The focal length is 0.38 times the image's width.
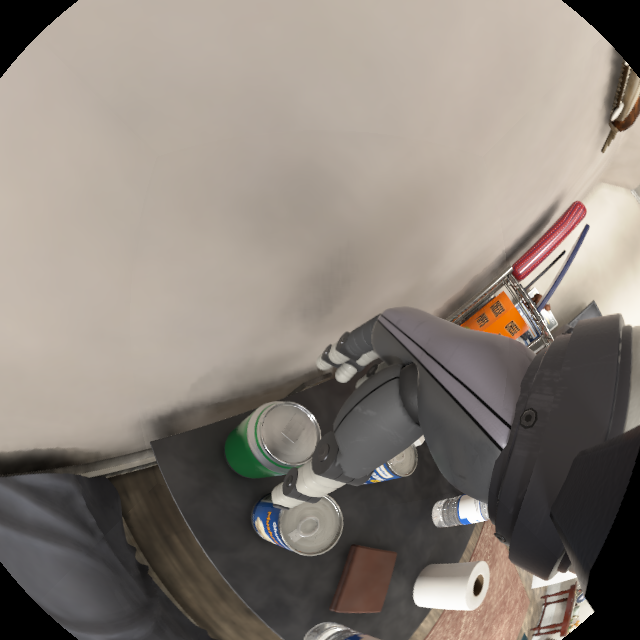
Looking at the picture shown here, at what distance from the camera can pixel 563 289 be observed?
119.0cm

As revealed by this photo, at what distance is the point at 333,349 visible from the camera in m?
0.17

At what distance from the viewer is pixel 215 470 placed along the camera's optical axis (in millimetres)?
218

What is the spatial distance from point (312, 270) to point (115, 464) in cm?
52.3

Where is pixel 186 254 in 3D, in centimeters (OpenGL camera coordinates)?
(-5.6, 2.7, -8.8)

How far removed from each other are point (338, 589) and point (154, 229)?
0.40m

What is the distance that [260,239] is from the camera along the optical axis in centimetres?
10.5

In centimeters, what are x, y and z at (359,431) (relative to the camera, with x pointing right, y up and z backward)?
(1.3, -3.8, -7.5)

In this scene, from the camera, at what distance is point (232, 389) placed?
0.924 ft

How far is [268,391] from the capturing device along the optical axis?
1.290 feet

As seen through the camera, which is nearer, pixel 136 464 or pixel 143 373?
pixel 143 373

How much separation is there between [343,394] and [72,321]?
38.3cm

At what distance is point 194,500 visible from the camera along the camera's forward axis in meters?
0.18

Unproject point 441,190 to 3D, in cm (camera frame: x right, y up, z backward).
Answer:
(8.5, 9.0, -13.7)

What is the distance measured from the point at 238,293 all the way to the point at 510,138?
0.23 metres

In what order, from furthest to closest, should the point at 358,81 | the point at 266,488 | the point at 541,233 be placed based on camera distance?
the point at 541,233 → the point at 266,488 → the point at 358,81

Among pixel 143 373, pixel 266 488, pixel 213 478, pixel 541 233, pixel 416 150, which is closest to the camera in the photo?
pixel 416 150

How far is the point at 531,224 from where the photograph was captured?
0.41 metres

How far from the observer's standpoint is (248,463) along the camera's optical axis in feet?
0.58

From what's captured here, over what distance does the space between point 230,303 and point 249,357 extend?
0.10 metres

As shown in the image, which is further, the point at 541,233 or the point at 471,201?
the point at 541,233

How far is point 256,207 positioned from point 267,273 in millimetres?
46
